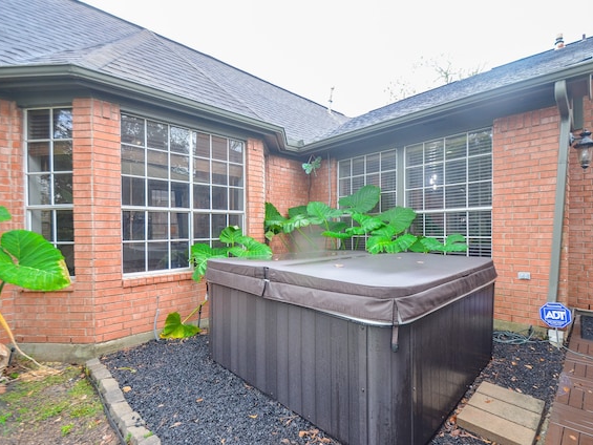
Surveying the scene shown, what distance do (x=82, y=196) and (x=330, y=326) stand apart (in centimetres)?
307

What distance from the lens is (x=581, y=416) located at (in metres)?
2.17

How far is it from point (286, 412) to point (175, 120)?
3.66 meters

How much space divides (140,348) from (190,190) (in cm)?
210

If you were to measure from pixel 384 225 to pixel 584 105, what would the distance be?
136 inches

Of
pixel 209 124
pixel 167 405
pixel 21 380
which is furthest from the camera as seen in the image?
pixel 209 124

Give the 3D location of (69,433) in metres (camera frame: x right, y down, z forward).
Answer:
(-1.62, 1.51, 2.16)

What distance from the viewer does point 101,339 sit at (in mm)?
3323

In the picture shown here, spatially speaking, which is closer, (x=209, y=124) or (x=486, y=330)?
(x=486, y=330)

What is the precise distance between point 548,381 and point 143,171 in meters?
4.90

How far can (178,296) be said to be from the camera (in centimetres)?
402

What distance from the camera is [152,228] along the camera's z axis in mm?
3893

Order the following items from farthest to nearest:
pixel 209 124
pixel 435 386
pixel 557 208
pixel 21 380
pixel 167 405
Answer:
pixel 209 124, pixel 557 208, pixel 21 380, pixel 167 405, pixel 435 386

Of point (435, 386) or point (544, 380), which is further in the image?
point (544, 380)

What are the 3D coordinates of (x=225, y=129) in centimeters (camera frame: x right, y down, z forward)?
(-108, -142, 452)

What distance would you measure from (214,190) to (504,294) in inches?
173

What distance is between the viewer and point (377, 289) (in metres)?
1.68

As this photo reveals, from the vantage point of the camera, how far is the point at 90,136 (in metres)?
3.32

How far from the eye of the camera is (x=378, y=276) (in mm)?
2071

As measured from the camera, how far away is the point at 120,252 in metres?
3.51

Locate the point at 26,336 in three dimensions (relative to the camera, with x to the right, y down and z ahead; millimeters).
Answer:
(-2969, 1255, 3341)

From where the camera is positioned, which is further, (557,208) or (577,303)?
(577,303)

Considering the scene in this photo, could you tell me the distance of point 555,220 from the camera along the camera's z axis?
137 inches
